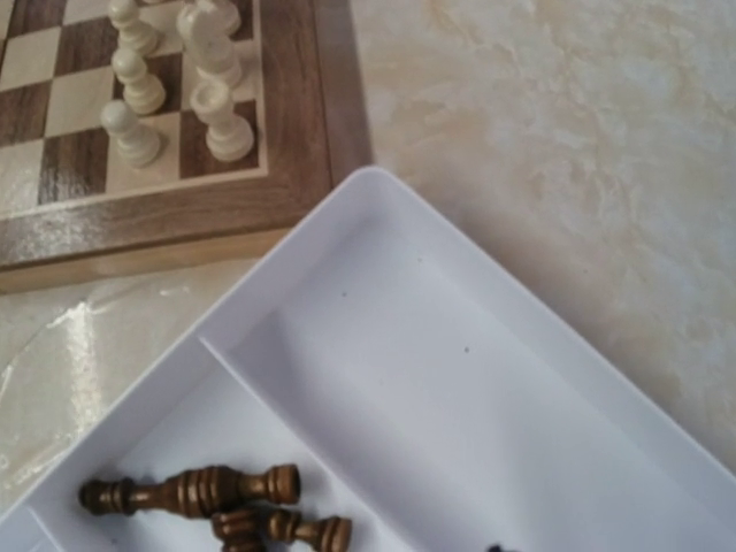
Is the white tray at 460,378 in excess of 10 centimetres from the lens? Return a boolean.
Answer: true
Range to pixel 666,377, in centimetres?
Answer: 20.0 centimetres
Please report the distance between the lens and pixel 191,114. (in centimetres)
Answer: 21.6 centimetres
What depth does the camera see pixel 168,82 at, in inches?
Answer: 8.7 inches
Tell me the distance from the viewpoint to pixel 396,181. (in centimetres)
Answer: 19.2 centimetres
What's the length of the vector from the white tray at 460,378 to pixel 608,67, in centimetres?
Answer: 15.6 centimetres
